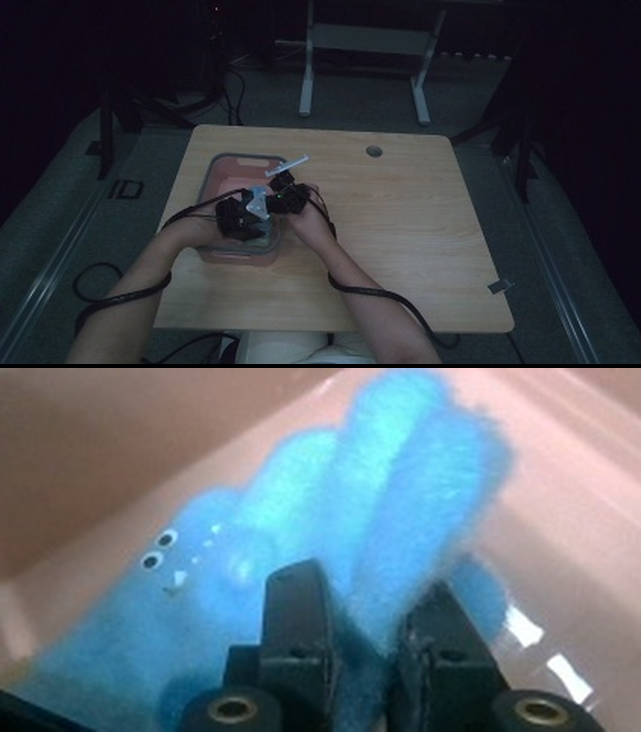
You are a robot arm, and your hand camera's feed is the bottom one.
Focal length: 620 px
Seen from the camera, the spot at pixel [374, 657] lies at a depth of 0.089 meters.
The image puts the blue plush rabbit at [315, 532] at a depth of 0.102 meters.
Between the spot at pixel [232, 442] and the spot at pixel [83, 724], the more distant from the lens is the spot at pixel [232, 442].
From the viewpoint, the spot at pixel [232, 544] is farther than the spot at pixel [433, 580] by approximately 0.020 meters.
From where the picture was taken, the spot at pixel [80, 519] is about 0.227 meters away.
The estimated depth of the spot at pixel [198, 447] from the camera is 0.238 meters.
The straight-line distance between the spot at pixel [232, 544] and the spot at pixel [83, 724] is 0.041 meters.
